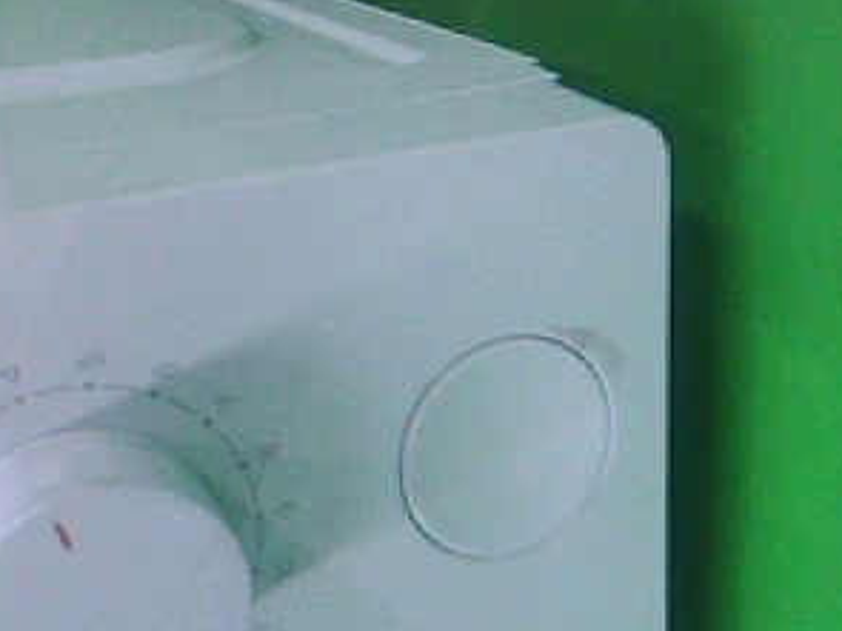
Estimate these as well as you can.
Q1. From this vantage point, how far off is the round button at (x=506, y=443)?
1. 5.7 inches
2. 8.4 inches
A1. 2

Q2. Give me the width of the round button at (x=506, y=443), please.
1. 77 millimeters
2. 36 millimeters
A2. 2

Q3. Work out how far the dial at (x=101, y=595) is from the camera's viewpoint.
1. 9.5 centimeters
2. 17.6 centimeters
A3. 2

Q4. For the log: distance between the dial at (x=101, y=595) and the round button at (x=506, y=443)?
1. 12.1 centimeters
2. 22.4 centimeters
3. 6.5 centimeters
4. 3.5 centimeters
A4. 3

